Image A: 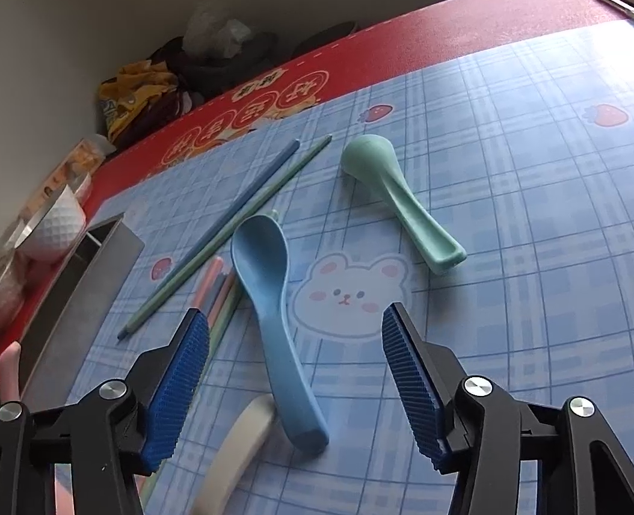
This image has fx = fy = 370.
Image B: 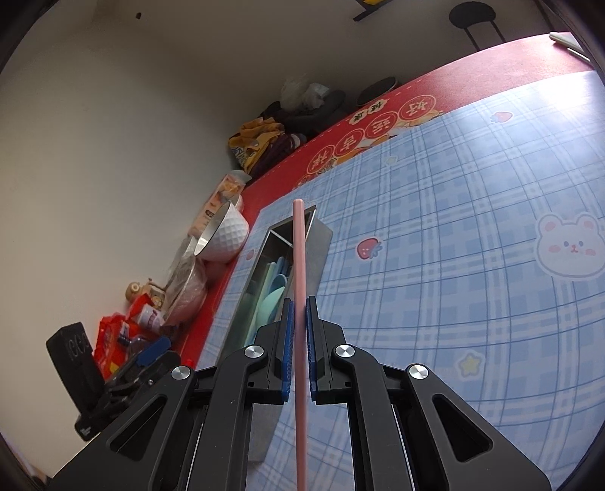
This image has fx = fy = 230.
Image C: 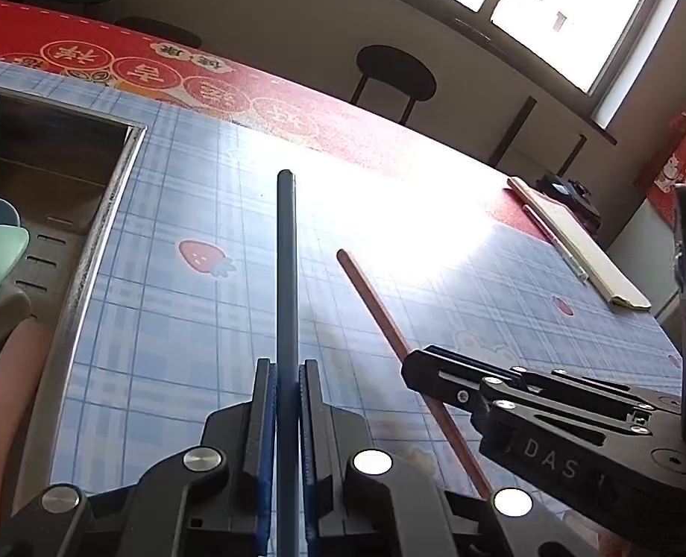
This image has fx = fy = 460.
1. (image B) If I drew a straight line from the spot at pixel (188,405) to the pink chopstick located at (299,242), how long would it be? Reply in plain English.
The segment joining the spot at pixel (188,405) and the pink chopstick located at (299,242) has a length of 10.0 cm.
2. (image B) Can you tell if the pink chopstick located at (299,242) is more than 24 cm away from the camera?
No
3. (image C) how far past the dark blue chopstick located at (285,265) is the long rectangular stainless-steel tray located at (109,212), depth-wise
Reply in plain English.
The depth of the long rectangular stainless-steel tray located at (109,212) minus the depth of the dark blue chopstick located at (285,265) comes out to 2.3 cm.
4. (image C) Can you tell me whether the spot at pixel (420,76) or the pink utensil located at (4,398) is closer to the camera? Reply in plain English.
Of the spot at pixel (420,76) and the pink utensil located at (4,398), the camera is closer to the pink utensil located at (4,398).
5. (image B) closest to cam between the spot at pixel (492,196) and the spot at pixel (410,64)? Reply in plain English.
Out of the spot at pixel (492,196) and the spot at pixel (410,64), closest to the camera is the spot at pixel (492,196).
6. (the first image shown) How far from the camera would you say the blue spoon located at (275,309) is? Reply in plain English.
The blue spoon located at (275,309) appears at a camera distance of 18.3 cm.
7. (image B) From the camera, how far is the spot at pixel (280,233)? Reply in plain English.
The z-distance from the camera to the spot at pixel (280,233) is 32.1 cm.
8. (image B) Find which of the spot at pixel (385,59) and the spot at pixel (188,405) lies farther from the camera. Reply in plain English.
Of the two, the spot at pixel (385,59) and the spot at pixel (188,405), the farther is the spot at pixel (385,59).
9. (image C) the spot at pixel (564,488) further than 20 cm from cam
No
